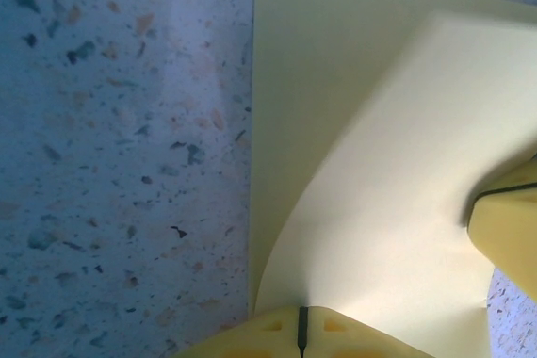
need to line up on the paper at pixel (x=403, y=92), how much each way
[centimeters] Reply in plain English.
2.2 cm to the right and 5.6 cm up, roughly.
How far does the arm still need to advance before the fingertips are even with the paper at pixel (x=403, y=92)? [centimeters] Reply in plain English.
Approximately 1.4 cm.
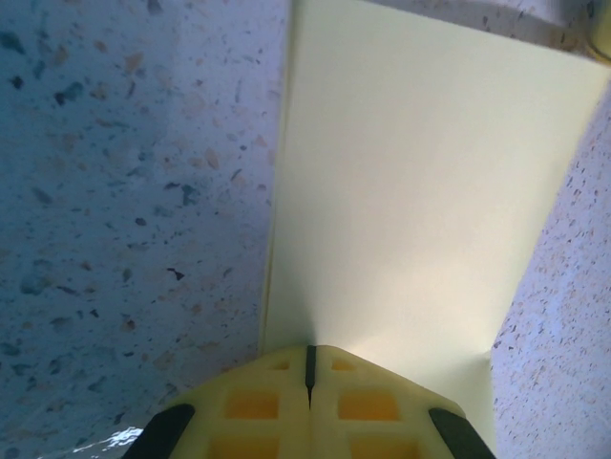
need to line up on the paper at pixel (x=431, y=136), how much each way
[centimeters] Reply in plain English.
2.8 cm to the right and 5.2 cm up, roughly.
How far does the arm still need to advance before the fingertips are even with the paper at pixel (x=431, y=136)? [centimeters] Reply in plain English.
Approximately 2.2 cm.
